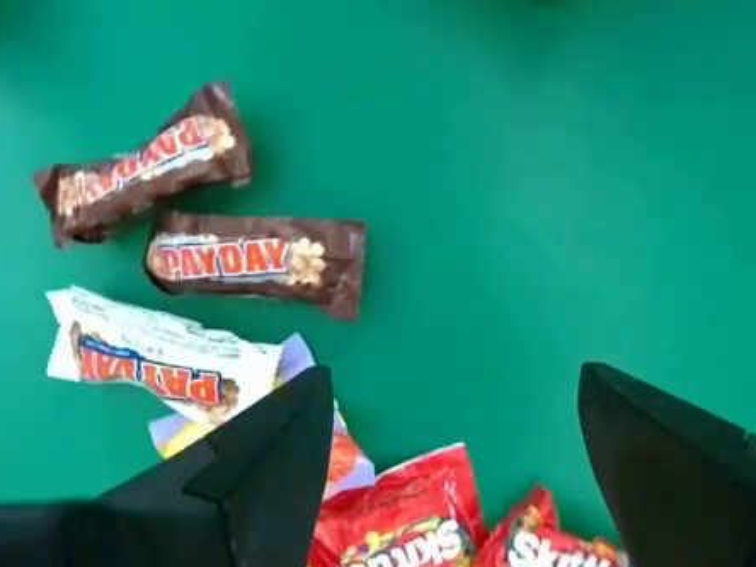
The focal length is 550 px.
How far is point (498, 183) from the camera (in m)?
0.24
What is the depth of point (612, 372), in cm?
10.0
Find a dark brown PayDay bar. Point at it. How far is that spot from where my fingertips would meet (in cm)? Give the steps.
Where the fingertips would meet: at (453, 397), depth ≈ 10.9 cm
Dark brown PayDay bar: at (97, 193), depth ≈ 22.1 cm
Ahead = object depth − fingertip depth = 22.1 − 10.9 = 11.2 cm
Right of the fingertips ≈ -13.2 cm
Down from the fingertips ≈ -6.3 cm
Straight-line distance = √(ahead² + right² + down²) = √(11.2² + (-13.2)² + (-6.3)²) = 18.4 cm
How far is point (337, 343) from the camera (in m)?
0.24
